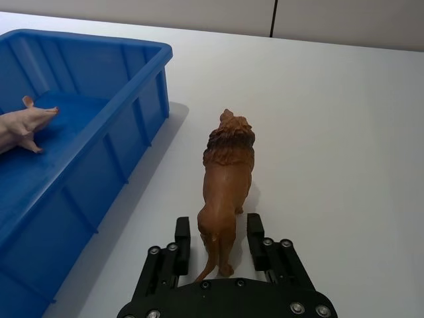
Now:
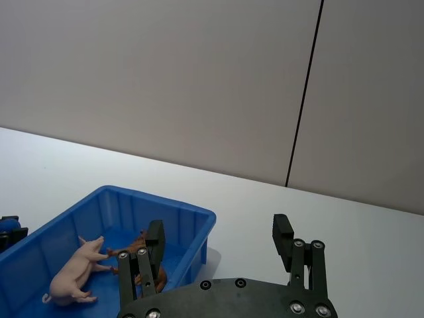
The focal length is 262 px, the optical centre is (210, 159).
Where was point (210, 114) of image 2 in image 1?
out of view
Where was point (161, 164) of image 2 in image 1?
[115, 26]
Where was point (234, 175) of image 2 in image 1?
[207, 31]
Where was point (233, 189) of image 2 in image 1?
[205, 44]
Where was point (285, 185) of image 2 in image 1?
[270, 35]
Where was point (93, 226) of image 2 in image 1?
[17, 86]
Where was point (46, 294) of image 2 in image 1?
out of view
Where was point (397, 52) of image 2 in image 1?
out of view
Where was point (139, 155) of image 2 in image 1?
[86, 19]
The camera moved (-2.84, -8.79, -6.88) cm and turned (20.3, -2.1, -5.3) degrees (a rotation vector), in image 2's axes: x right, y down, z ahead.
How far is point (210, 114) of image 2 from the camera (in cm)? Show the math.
Match in image 1: out of view, so can't triangulate
Depth by eye ~ 54.5 cm
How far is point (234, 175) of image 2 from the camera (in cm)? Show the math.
Match in image 1: (207, 31)
Lens distortion: small
Corrected for the turn = (207, 31) rotated by (-20.3, 2.1, 5.3) degrees = (223, 133)
Shift in y = 133 - 175 = -42 px
Pixels from centre = 133 - 159 = -26 px
Depth = (focal length * move down - pixels from centre * move ahead) / shift = (262 * (-8.79) - (-26) * (-6.88)) / (-42) = (-2302.98 - 178.88) / (-42) = -2481.86 / (-42) = 59.1 cm
